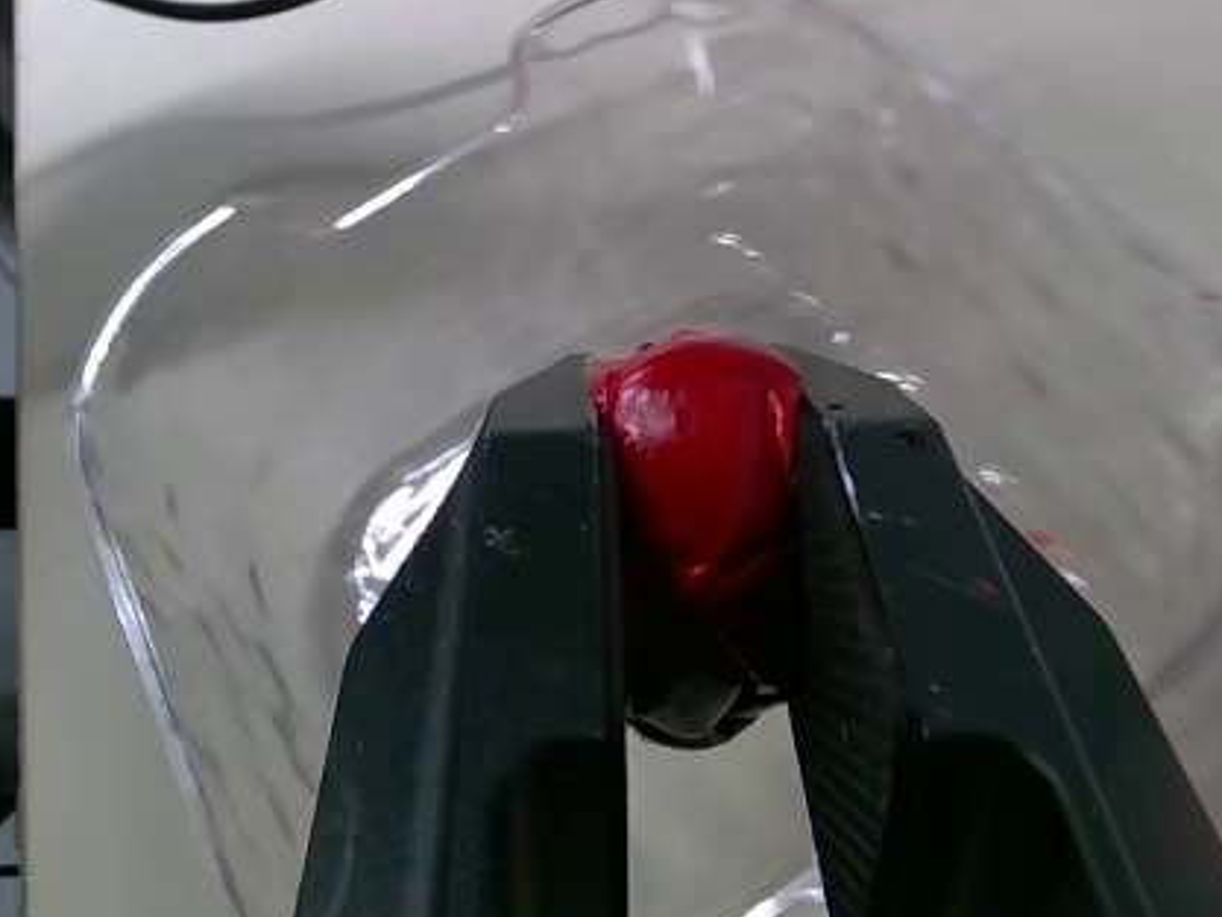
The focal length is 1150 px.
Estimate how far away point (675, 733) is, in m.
0.082
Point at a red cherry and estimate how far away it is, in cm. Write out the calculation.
Location: (698, 411)
Endpoints: (697, 335), (697, 742)
Apparent size = 742 − 335 = 407 px
True size ≈ 2.9 cm
Distance from the camera = focal length × true size / apparent size = 1150 × 2.9 / 407 = 8.2 cm
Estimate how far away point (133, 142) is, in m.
0.338
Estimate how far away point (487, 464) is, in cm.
7.4
